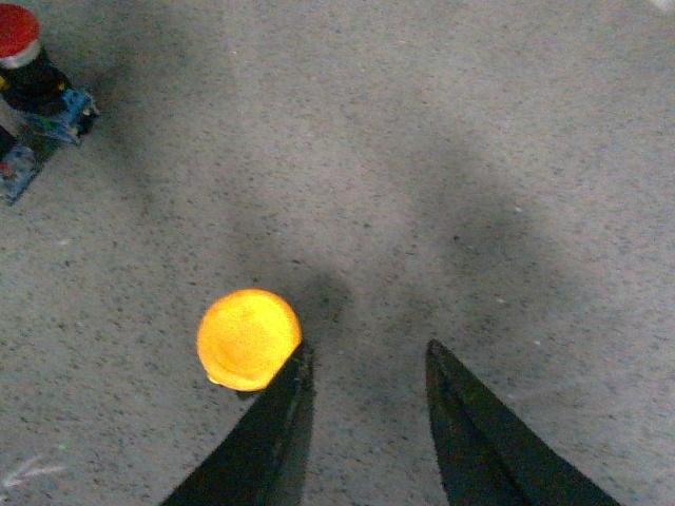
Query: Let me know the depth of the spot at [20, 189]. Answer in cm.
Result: Roughly 25.2 cm.
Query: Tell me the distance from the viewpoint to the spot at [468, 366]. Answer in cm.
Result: Estimated at 21.8 cm.
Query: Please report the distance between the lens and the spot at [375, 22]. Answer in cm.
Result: I'd say 32.8 cm.
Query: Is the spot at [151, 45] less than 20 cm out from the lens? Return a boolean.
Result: False
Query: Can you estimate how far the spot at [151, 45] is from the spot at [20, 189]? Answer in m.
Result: That's roughly 0.142 m.
